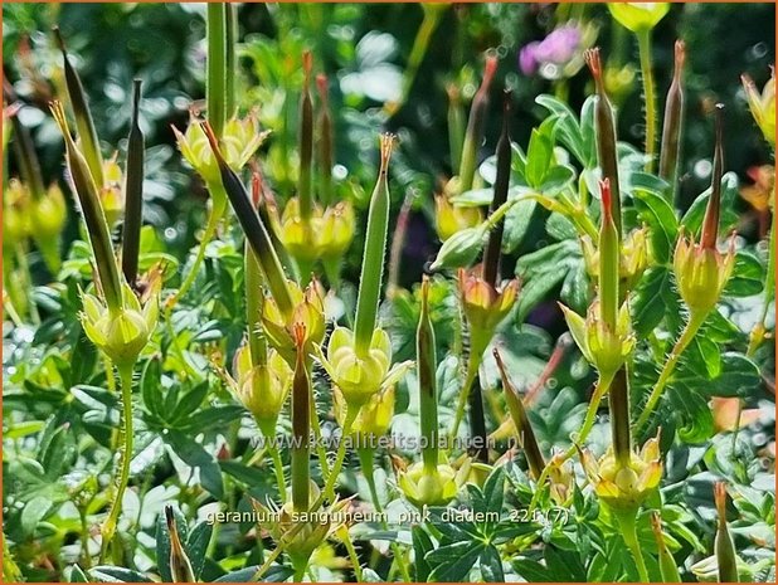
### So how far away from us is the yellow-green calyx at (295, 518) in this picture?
26.5cm.

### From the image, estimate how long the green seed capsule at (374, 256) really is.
3.4cm.

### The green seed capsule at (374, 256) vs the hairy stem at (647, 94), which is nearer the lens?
The green seed capsule.

